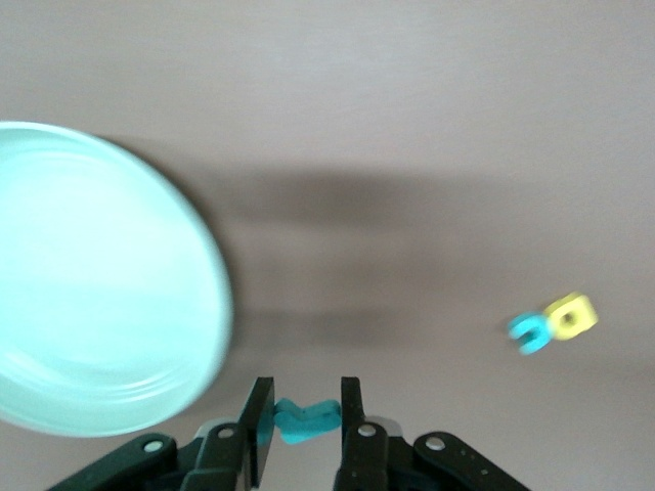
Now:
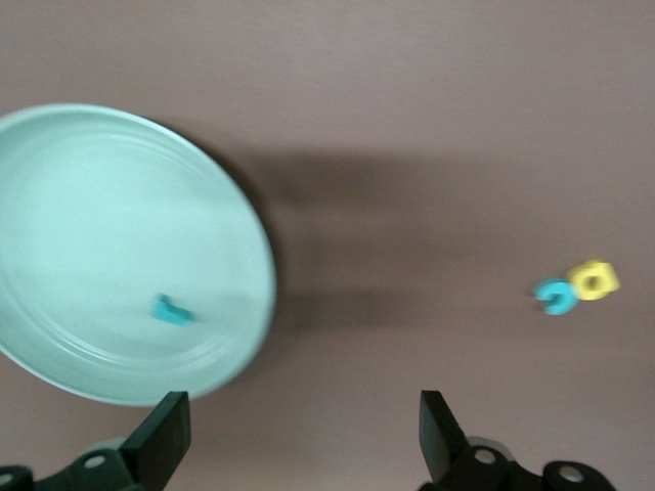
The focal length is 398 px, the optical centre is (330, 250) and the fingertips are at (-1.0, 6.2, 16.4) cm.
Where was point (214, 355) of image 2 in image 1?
[172, 378]
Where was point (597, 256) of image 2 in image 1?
[580, 289]
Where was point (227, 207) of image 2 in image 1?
[180, 224]
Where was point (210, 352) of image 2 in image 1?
[168, 375]
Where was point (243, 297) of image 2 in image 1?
[197, 317]
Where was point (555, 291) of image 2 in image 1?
[531, 326]
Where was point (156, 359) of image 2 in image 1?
[108, 384]
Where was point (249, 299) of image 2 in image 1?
[203, 319]
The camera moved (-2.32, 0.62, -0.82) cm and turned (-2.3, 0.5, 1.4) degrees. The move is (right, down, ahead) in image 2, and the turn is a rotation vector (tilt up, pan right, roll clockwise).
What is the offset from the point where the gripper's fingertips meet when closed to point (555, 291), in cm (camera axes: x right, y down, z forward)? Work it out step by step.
In image 1: (531, 326)
Lens distortion: small
Without the rotation = (531, 326) rotated by (2.3, -0.5, -1.4) degrees = (527, 304)
Disparity in x = 527 − 555 = -28 px
Pixels from centre = 527 − 330 = 197 px
Depth = (focal length × move right − pixels from centre × move ahead) ÷ disparity = (398 × (-2.32) − 197 × (-0.82)) ÷ (-28) = (-923.36 − (-161.54)) ÷ (-28) = -761.82 ÷ (-28) = 27.2 cm
Right of the camera = (x − centre x) × depth ÷ focal length = (555 − 330) × 27.2 ÷ 398 = 15.4 cm
Down from the camera = (y − centre y) × depth ÷ focal length = (291 − 250) × 27.2 ÷ 398 = 2.8 cm
Offset = (right, down, depth) − fingertips = (15.4, 2.8, 27.2) − (-1.0, 6.2, 16.4) = (16.4, -3.4, 10.8) cm
Between the fingers? no
